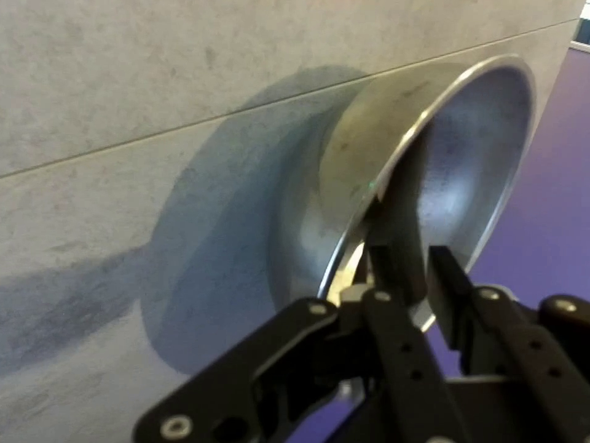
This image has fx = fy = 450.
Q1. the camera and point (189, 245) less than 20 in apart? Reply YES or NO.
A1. YES

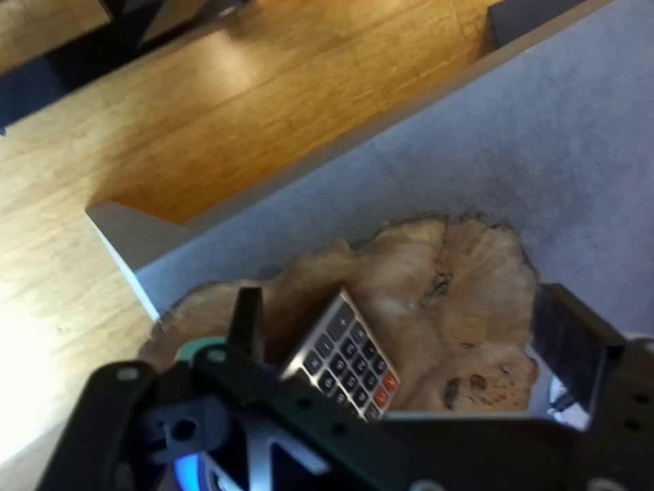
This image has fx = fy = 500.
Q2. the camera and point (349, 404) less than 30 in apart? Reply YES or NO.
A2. YES

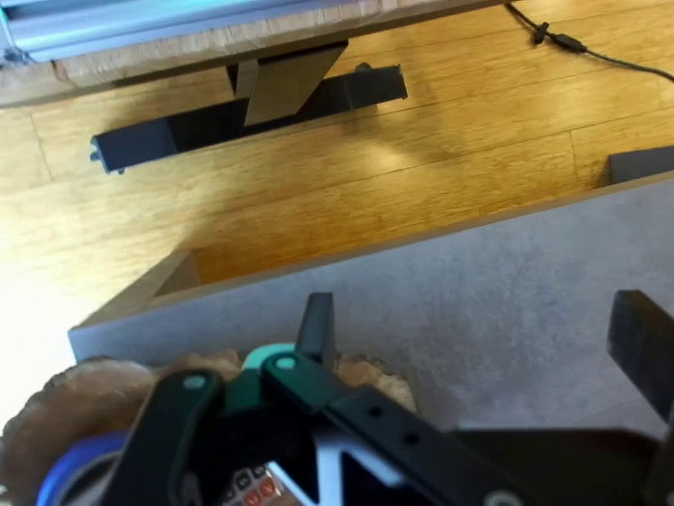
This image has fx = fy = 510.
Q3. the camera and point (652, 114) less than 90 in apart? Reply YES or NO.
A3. YES

